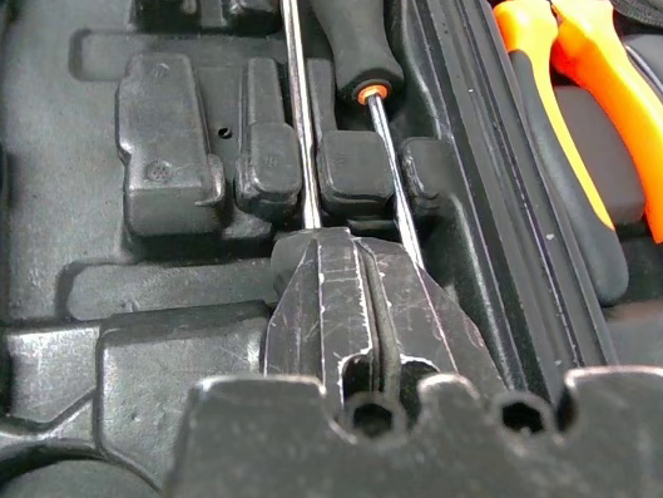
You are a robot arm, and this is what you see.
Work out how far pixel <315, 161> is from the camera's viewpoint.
I'd say 0.133 meters.
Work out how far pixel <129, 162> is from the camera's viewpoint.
I'd say 0.117 meters.
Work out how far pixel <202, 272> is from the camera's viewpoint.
I'd say 0.126 meters.
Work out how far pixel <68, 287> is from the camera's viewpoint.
I'd say 0.118 meters.
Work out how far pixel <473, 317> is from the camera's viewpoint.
I'd say 0.128 meters.
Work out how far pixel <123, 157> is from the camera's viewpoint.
I'd say 0.119 meters.
